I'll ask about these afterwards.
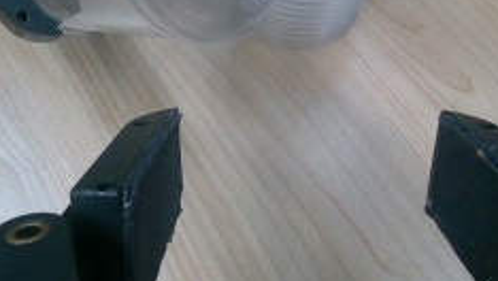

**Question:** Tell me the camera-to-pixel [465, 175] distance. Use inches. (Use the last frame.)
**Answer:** 3.5 inches

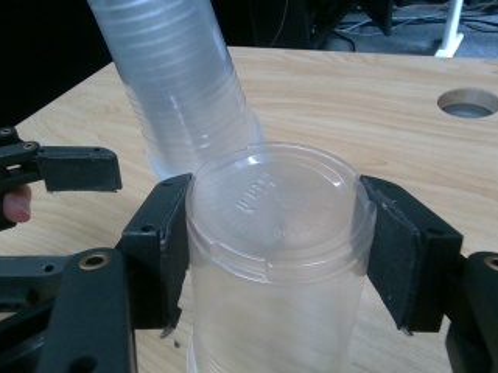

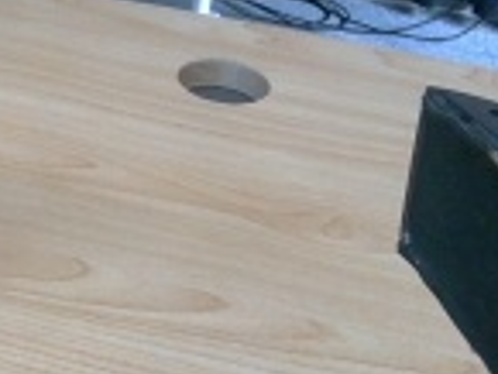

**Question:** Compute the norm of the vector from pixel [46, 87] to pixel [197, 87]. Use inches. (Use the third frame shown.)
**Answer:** 3.5 inches

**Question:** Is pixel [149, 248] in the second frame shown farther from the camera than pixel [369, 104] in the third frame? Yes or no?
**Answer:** no

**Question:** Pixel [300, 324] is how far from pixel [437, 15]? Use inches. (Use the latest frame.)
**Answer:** 79.2 inches

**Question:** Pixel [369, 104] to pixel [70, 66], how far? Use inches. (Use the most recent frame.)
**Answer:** 6.3 inches

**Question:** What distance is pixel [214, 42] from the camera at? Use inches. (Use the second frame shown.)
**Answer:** 6.1 inches

